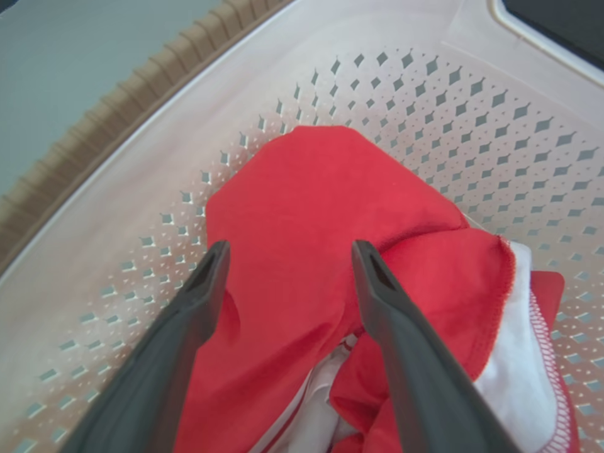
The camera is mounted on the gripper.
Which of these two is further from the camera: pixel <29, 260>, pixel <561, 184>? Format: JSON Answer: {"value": "pixel <561, 184>"}
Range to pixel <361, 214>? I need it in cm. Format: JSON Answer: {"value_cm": 14.0}
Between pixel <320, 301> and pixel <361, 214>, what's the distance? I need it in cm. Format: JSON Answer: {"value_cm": 4.3}
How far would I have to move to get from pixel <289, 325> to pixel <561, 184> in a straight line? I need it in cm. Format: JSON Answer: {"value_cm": 16.0}
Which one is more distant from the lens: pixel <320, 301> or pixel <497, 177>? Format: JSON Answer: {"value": "pixel <497, 177>"}
